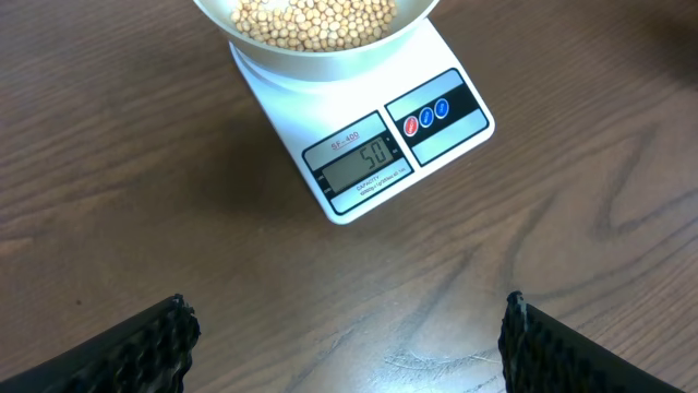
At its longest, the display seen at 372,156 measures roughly 0.05 metres.
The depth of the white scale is 0.27 metres.
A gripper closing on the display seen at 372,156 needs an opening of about 0.02 metres.
